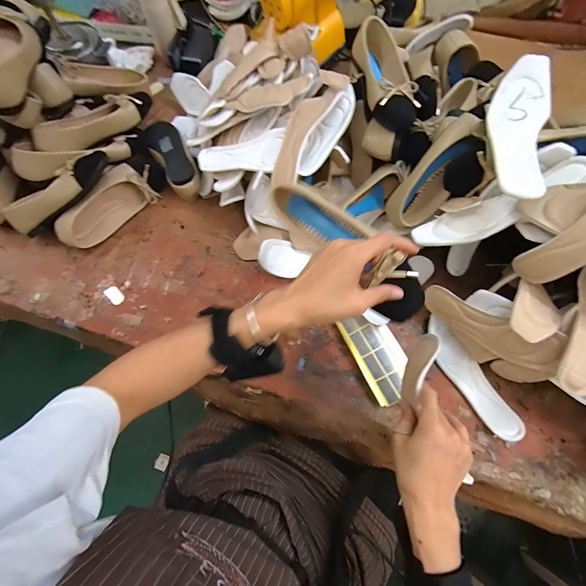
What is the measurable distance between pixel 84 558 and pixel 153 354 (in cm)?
15.3

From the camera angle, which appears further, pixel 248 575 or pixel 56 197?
pixel 56 197

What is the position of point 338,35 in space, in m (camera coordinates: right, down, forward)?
(0.113, -0.637, 0.711)

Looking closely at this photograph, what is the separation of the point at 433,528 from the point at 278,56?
75.1cm

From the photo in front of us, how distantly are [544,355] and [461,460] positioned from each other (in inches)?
8.85

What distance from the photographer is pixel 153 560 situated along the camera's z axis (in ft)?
0.682

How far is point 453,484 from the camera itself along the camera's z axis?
12.16 inches

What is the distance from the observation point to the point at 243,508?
14.89 inches

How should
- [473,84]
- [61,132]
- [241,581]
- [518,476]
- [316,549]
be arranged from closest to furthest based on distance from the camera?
[241,581]
[316,549]
[518,476]
[61,132]
[473,84]

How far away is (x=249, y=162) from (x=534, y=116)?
420 mm

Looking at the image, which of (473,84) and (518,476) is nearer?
(518,476)

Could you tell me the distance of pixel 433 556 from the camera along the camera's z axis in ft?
0.911

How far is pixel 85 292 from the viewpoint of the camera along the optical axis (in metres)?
0.527

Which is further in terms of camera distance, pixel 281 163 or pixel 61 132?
pixel 61 132

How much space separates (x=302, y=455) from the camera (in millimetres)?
489

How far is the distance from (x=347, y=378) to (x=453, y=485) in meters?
0.198

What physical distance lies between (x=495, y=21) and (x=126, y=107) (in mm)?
1055

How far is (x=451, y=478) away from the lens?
30.8 cm

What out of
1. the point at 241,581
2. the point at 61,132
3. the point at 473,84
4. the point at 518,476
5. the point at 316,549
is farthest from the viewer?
the point at 473,84

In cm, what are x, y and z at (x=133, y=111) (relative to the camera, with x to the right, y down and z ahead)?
(-30.8, -35.1, 55.4)

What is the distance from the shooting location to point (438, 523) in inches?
11.41

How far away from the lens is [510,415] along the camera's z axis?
1.461ft

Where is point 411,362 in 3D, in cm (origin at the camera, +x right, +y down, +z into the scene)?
(15.5, 9.2, 37.6)
